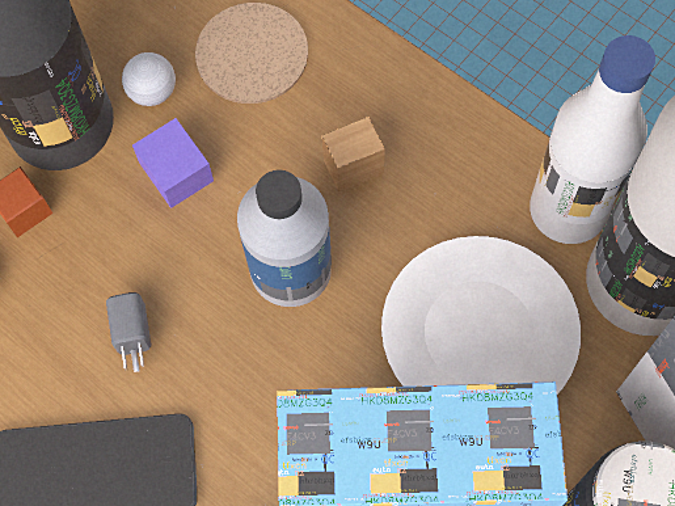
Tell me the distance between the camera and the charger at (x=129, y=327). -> It's 89cm away.
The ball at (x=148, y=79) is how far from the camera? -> The ball at (x=148, y=79) sits about 96cm away.
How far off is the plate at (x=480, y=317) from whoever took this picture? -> 92cm from the camera.
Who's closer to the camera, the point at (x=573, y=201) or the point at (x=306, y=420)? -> The nearer one is the point at (x=306, y=420).
